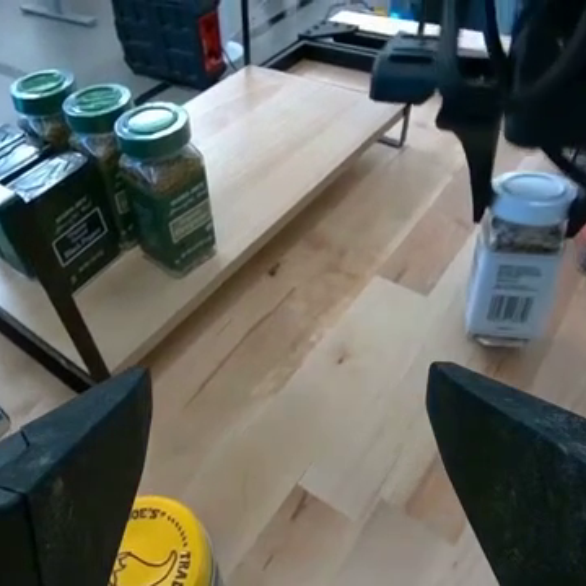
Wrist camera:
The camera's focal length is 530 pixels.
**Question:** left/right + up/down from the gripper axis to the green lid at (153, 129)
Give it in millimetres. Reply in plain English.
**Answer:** The in-plane displacement from the gripper axis to the green lid at (153, 129) amounts to 58 mm left and 43 mm up.

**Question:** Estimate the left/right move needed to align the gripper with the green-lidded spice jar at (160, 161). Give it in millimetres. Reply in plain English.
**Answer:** Best guess: 56 mm left.

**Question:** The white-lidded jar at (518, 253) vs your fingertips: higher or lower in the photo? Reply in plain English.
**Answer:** The white-lidded jar at (518, 253) is higher in the photo.

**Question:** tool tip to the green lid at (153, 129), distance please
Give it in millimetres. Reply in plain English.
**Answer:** Around 236 mm to the green lid at (153, 129).

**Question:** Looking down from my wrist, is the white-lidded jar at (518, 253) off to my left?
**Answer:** nope

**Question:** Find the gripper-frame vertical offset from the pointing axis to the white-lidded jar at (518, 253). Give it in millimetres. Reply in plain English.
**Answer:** The up/down offset of the white-lidded jar at (518, 253) from the tool axis, in the gripper frame, is 25 mm down.

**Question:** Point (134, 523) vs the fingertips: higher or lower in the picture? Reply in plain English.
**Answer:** Point (134, 523) is lower in the picture.

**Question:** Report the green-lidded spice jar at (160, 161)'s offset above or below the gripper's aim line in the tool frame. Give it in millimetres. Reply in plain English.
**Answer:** The green-lidded spice jar at (160, 161) is 24 mm up.

